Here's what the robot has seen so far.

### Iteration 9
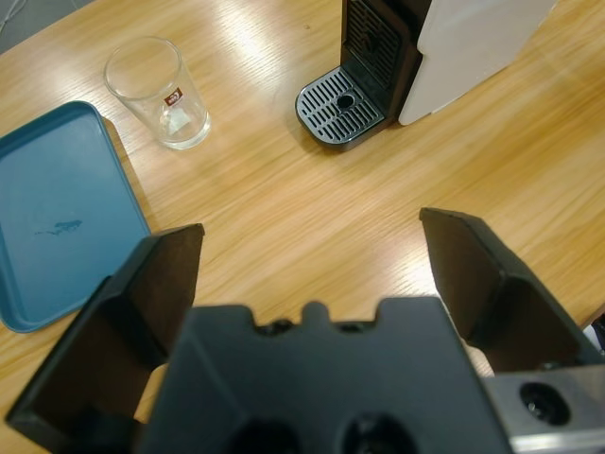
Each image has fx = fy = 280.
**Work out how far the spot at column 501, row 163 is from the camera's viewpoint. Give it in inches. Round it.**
12 inches

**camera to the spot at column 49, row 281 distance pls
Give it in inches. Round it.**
12 inches


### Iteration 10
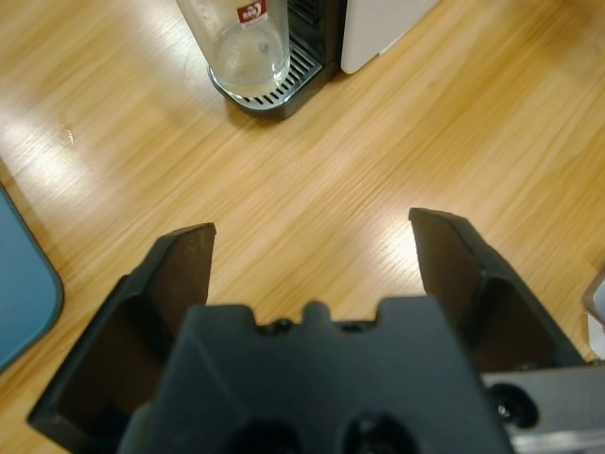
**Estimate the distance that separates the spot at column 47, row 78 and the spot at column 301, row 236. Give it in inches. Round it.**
12 inches

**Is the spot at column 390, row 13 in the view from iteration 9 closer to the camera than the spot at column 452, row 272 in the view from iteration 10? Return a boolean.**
false


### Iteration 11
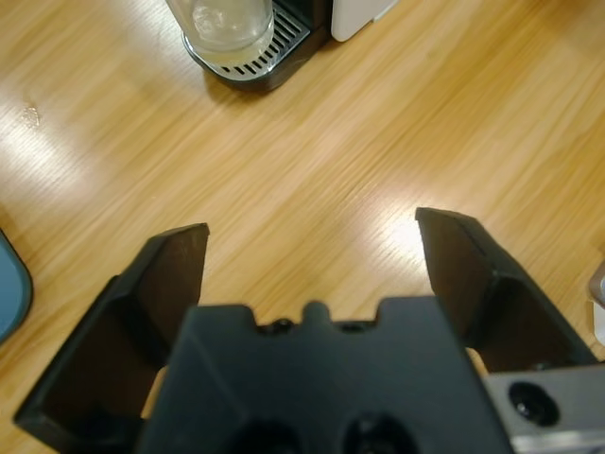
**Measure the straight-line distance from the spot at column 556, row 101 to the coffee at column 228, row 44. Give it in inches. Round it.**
11 inches

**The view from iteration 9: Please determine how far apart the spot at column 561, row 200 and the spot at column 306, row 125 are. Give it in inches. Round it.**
11 inches

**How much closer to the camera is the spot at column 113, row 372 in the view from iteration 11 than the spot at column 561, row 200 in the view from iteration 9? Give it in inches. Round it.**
9 inches

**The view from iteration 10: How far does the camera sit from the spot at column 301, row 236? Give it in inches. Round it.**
9 inches

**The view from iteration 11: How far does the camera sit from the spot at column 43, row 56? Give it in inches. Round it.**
9 inches

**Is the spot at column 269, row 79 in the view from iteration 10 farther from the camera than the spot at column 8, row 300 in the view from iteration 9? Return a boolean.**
false

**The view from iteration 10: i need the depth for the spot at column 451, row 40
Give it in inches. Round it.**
11 inches

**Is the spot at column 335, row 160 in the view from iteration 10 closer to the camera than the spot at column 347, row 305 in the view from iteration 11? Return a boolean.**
false

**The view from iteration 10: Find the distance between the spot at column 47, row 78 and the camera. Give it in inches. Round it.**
10 inches

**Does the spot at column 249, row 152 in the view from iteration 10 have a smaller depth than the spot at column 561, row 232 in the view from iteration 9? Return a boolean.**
true

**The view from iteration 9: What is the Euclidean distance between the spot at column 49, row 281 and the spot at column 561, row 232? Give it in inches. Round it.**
22 inches

